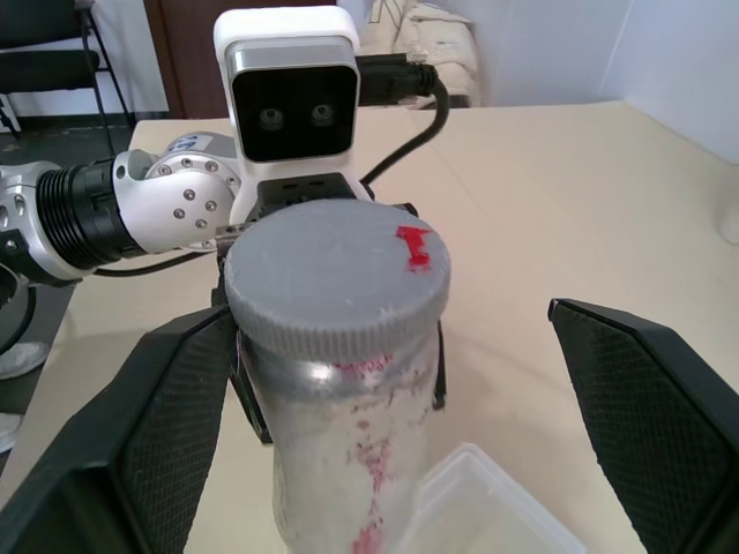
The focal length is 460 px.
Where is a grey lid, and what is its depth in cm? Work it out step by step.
Pixel: (327, 285)
Edge pixels: (225, 281), (448, 281)
Span in pixels = 448 − 225 = 223 px
Real span ≈ 4.3 cm
Depth = focal length × real span / span in pixels = 460 × 4.3 / 223 = 8.9 cm
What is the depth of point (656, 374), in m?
0.069
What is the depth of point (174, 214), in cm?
23.2
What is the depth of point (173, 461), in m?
0.068
